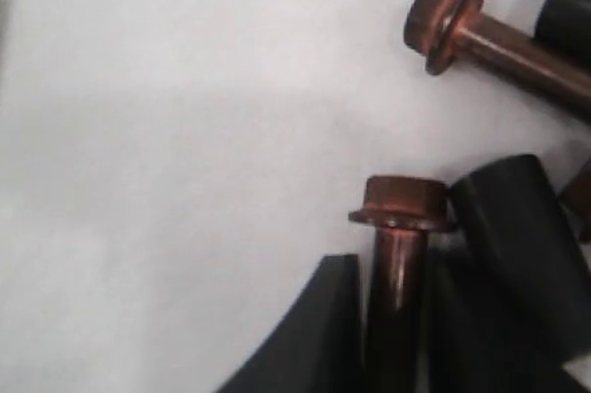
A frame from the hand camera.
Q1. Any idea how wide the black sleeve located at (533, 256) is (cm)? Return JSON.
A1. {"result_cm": 1.4}

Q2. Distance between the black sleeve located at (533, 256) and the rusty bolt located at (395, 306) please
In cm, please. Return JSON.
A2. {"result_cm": 2.4}

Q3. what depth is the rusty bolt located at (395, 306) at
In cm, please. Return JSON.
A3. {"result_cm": 10.8}

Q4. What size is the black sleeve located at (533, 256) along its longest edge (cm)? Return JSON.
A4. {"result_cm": 3.1}

